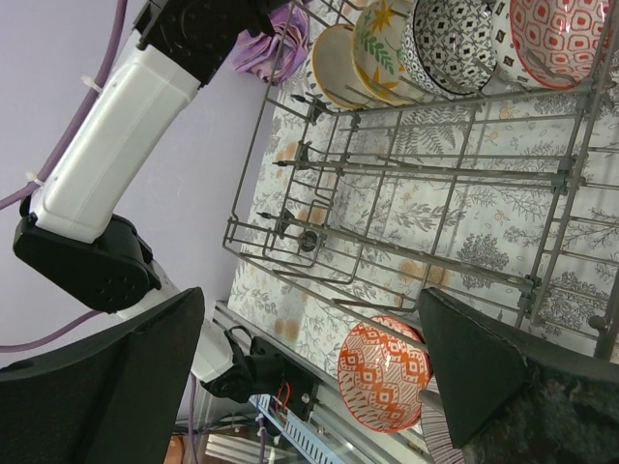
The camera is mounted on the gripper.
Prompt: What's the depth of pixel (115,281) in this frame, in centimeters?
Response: I'd say 36.5 centimeters.

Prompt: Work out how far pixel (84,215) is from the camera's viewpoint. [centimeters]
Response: 32.7 centimeters from the camera.

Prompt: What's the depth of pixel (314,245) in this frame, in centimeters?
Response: I'd say 61.6 centimeters.

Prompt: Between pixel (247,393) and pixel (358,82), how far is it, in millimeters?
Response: Around 487 millimeters.

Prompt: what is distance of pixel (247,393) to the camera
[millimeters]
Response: The camera is 583 millimeters from pixel (247,393).

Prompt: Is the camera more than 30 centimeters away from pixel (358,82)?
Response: Yep

